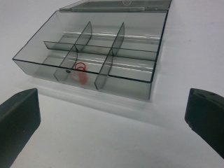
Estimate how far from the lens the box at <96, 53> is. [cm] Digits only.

23.6

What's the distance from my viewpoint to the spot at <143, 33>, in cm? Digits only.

25.0

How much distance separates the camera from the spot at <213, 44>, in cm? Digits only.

21.9

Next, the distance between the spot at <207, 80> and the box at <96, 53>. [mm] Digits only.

150

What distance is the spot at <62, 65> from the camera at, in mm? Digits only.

200

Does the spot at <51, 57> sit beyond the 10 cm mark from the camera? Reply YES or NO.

YES

